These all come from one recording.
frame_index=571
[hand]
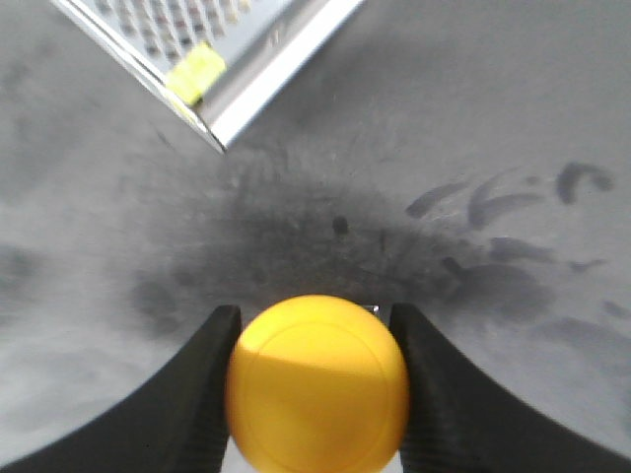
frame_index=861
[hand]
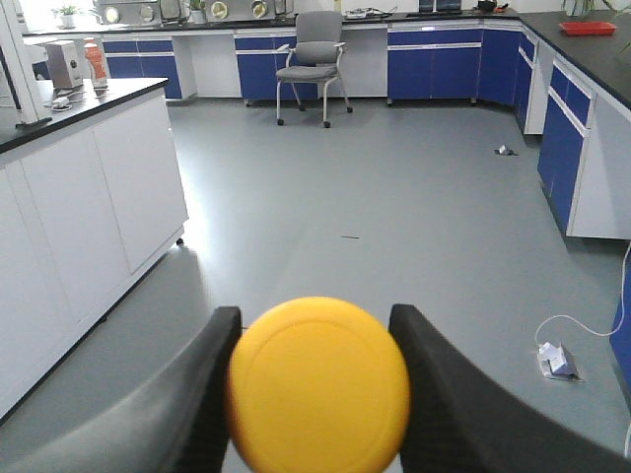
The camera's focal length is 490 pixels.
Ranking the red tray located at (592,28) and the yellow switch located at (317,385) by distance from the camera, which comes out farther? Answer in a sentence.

It's the red tray.

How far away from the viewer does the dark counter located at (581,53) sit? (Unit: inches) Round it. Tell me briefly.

Somewhere near 83 in.

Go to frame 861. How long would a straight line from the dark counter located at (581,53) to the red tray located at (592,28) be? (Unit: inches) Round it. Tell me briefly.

About 23 in apart.

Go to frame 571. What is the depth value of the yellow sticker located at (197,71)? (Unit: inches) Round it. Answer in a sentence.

It's 6 in away.

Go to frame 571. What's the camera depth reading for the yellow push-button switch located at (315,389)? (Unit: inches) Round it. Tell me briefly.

Maybe 4 in.

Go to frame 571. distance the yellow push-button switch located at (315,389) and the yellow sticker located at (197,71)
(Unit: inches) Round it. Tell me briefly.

Close to 4 in.

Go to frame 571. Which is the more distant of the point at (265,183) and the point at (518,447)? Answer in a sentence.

The more distant is the point at (265,183).

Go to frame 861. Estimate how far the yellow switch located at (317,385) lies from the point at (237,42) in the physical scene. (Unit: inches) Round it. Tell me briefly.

Approximately 195 in.

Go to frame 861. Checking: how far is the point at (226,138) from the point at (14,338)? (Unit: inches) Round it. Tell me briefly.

109 in or so.

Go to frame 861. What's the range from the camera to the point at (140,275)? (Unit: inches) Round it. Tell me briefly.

About 81 in from the camera.

